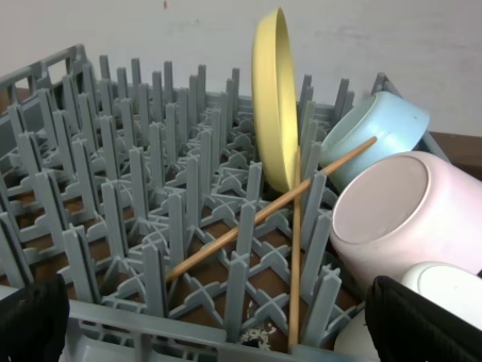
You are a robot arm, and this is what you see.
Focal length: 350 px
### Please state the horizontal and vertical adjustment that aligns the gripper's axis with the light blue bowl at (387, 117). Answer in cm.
Right by 15.5 cm; down by 2.2 cm

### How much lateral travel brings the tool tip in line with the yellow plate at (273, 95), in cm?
Right by 4.2 cm

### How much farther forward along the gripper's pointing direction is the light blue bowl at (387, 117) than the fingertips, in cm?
23.3 cm

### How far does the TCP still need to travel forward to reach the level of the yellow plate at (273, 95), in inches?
7.5 in

